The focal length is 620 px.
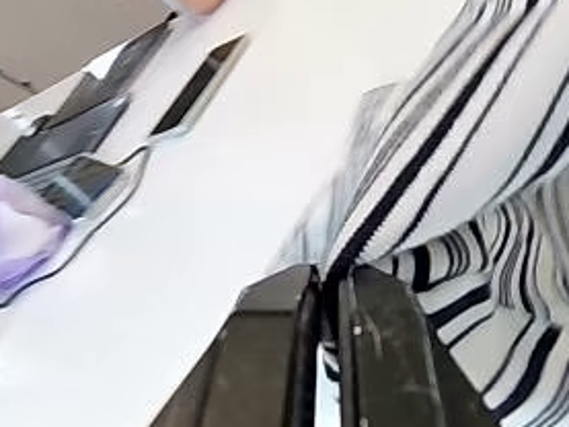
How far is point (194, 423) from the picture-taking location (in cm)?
6.2

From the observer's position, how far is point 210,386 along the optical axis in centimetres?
6.6

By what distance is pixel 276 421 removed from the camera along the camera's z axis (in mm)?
61

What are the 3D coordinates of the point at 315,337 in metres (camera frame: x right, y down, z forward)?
(0.004, 0.015, 0.076)

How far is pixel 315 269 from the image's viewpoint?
8.9cm

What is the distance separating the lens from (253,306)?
78 millimetres

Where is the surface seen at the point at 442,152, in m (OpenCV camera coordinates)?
(0.026, -0.010, 0.102)

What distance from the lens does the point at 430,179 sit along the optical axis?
100mm

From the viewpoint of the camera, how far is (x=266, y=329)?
0.240ft

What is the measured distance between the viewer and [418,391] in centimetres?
6.4

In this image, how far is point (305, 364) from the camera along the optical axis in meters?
0.069
